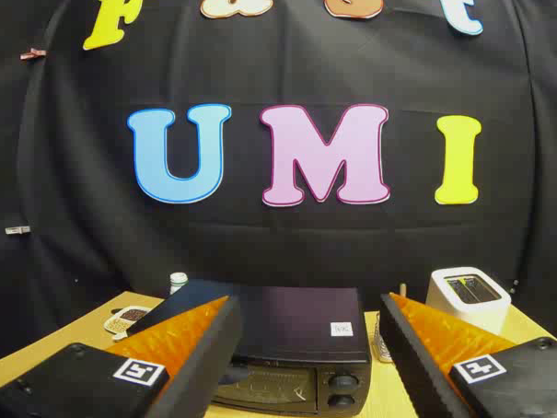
<question>How much is the distance from the surface at (246, 197) to the surface at (405, 219) (centimeters)?</question>
<answer>46.4 cm</answer>
<question>which one is more distant the surface at (300, 313) or the surface at (75, 248)</question>
<answer>the surface at (75, 248)</answer>
<question>does the surface at (91, 212) sit further than 40 cm away from the lens
Answer yes or no.</question>
<answer>yes</answer>
<question>From the camera, how far is the surface at (405, 219) (centimeters)?</question>
<answer>82.5 cm</answer>
<question>Depth estimate for the surface at (238, 210), please. Use centimeters.</question>
<answer>84.4 cm</answer>
<question>I want to know how far the surface at (355, 124) is from the camera. Use centimeters.</question>
<answer>79.8 cm</answer>
<question>What's the distance from my viewpoint to the surface at (246, 197) (centimeters)?</question>
<answer>83.9 cm</answer>
